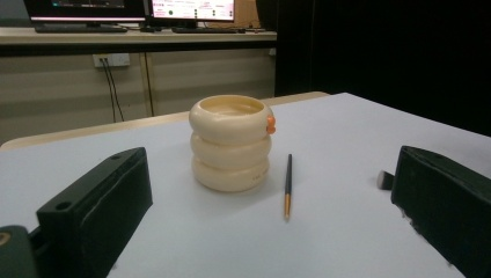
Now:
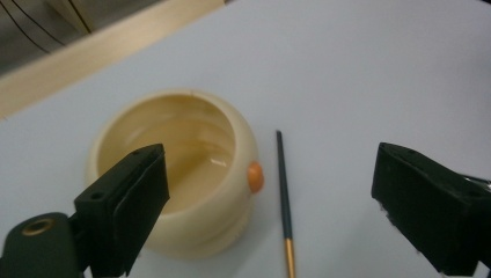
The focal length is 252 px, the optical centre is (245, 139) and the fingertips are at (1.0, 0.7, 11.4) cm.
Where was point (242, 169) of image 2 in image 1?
[263, 117]
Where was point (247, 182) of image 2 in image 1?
[265, 125]
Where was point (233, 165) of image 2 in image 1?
[258, 113]
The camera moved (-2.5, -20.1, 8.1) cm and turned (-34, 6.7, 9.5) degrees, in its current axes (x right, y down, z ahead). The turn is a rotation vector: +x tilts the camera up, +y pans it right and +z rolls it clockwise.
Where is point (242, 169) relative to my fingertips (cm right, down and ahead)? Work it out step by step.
In image 1: (263, 117)
Lens distortion: small
With the camera's turn undone = (263, 117) rotated by (34, -6.7, -9.5) degrees = (213, -65)
Shift in y = -65 - 169 = -234 px
Pixels from centre = -65 - 139 = -204 px
Depth = (focal length × move down - pixels from centre × move ahead) / shift = (252 × (-20.1) - (-204) × 8.1) / (-234) = (-5065.2 - (-1652.4)) / (-234) = -3412.8 / (-234) = 14.6 cm
Right of the camera = (x - centre x) × depth / focal length = (242 - 245) × 14.6 / 252 = -0.2 cm
Down from the camera = (y - centre y) × depth / focal length = (169 - 139) × 14.6 / 252 = 1.7 cm
Offset = (right, down, depth) - fingertips = (-0.2, 1.7, 14.6) - (1.0, 0.7, 11.4) = (-1.2, 1.0, 3.2) cm
Between the fingers? no
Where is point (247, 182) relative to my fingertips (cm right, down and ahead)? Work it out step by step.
In image 1: (265, 125)
Lens distortion: small
With the camera's turn undone = (265, 125) rotated by (34, -6.7, -9.5) degrees = (218, -53)
Shift in y = -53 - 182 = -235 px
Pixels from centre = -53 - 139 = -192 px
Depth = (focal length × move down - pixels from centre × move ahead) / shift = (252 × (-20.1) - (-192) × 8.1) / (-235) = (-5065.2 - (-1555.2)) / (-235) = -3510 / (-235) = 14.9 cm
Right of the camera = (x - centre x) × depth / focal length = (247 - 245) × 14.9 / 252 = 0.1 cm
Down from the camera = (y - centre y) × depth / focal length = (182 - 139) × 14.9 / 252 = 2.5 cm
Offset = (right, down, depth) - fingertips = (0.1, 2.5, 14.9) - (1.0, 0.7, 11.4) = (-0.9, 1.8, 3.5) cm
Between the fingers? no
